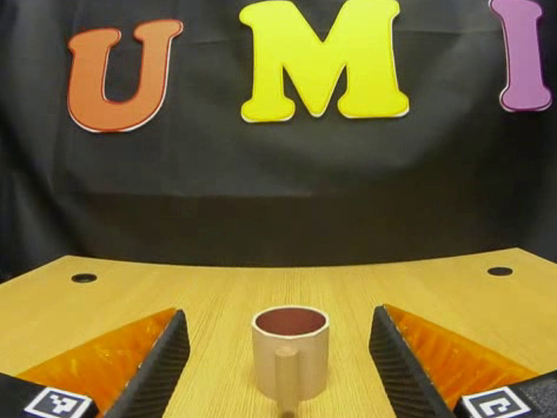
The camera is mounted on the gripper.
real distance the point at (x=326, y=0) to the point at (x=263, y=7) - 128mm
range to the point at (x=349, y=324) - 458mm
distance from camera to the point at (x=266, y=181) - 702mm
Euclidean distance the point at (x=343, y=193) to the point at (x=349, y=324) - 314mm
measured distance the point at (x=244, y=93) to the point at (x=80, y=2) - 483mm
